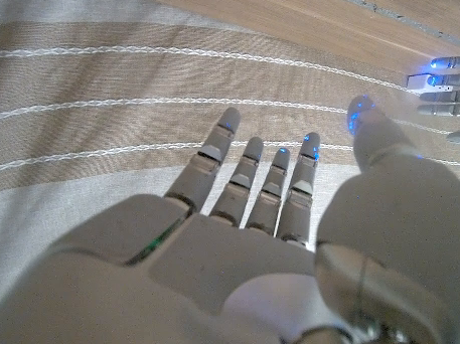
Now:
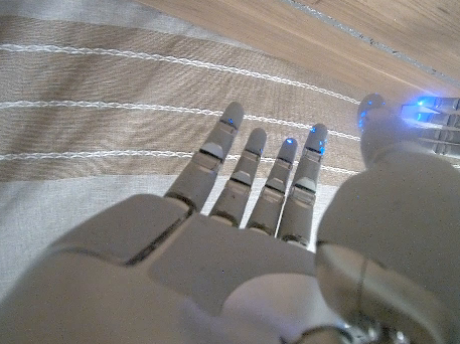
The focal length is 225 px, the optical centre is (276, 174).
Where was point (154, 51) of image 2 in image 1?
[157, 44]
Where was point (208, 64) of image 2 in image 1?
[211, 52]
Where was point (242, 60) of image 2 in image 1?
[243, 45]
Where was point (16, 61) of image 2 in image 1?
[26, 66]
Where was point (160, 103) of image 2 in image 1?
[167, 95]
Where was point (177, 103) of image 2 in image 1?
[184, 94]
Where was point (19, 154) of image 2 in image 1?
[39, 157]
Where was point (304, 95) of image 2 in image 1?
[308, 74]
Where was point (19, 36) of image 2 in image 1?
[27, 41]
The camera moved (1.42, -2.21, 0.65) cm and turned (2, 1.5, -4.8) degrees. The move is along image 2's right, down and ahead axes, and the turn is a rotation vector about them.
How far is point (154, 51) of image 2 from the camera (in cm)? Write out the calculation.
In image 1: (157, 44)
Lens distortion: small, but non-square pixels can throw off triangulation
Estimated depth: about 53.1 cm
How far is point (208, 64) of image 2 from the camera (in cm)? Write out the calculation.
In image 1: (211, 52)
Lens distortion: small, but non-square pixels can throw off triangulation
Estimated depth: about 57.2 cm
